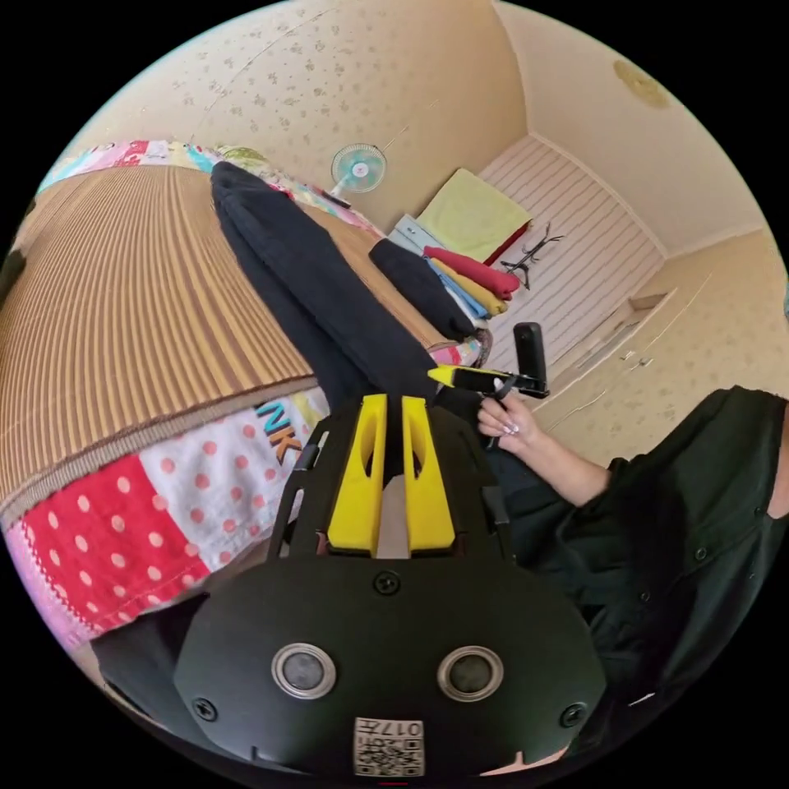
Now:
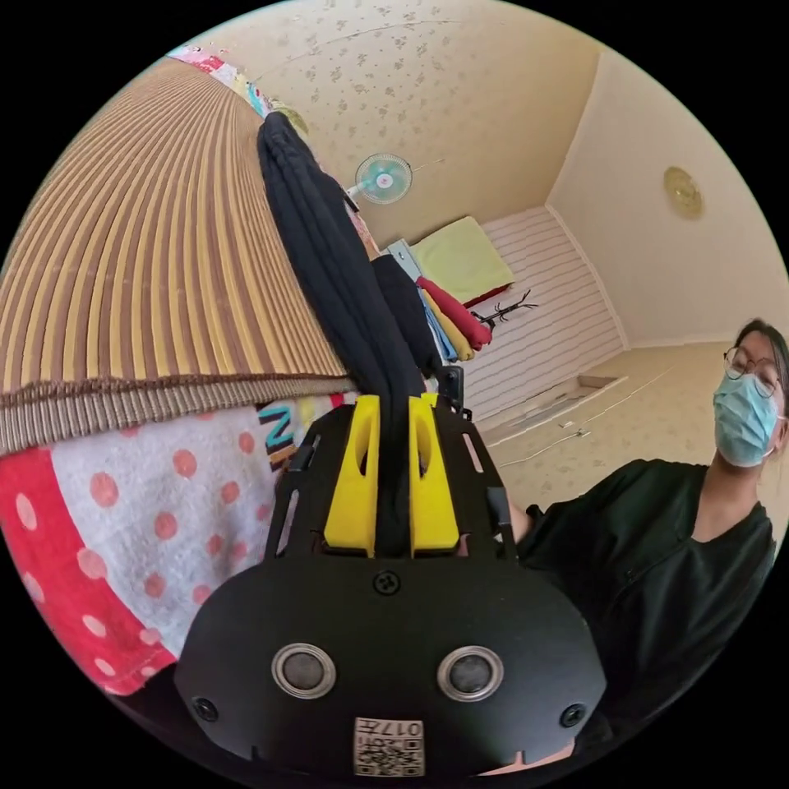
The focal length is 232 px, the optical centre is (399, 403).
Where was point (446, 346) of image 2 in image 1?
[473, 306]
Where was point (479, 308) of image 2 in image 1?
[507, 256]
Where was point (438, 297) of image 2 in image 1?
[451, 261]
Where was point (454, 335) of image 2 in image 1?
[478, 293]
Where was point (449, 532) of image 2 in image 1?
moved
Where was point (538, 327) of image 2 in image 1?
[573, 258]
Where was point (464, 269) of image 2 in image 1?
[478, 223]
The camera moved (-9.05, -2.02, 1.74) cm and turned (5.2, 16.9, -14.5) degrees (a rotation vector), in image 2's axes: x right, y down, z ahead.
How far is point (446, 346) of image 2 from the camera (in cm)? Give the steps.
Same point in image 1: (473, 306)
Lens distortion: too large to triangulate
Estimated depth ≈ 98.3 cm
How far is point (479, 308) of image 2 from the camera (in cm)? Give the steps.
Same point in image 1: (507, 256)
Lens distortion: too large to triangulate
Estimated depth ≈ 242.5 cm
